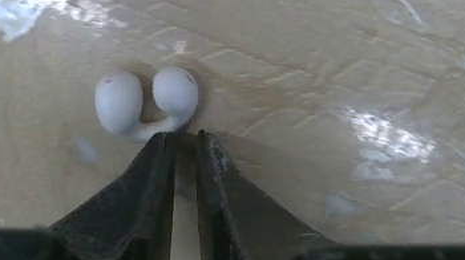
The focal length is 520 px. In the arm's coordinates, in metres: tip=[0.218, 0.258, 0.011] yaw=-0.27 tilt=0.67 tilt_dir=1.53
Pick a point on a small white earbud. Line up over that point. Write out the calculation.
Small white earbud: at (118, 98)
Where the gripper would land: (184, 140)
Gap right in the picture ≈ -0.016 m
Gap up in the picture ≈ 0.014 m
Picture right, in the arm's axes = (cos(yaw), sin(yaw)) = (cos(-0.27), sin(-0.27)) = (0.964, -0.267)
Picture up, in the arm's axes = (-sin(yaw), cos(yaw)) = (0.267, 0.964)
Move = gap right × picture right + gap up × picture up = -0.016 × (0.964, -0.267) + 0.014 × (0.267, 0.964) = (-0.012, 0.018) m
Target = tip + move = (0.218, 0.258) + (-0.012, 0.018) = (0.206, 0.276) m
Distance to move = √((-0.012)² + 0.018²) = 0.022 m
Lined up before the move (within 0.02 m)? 0.022 ≥ 0.02, so no
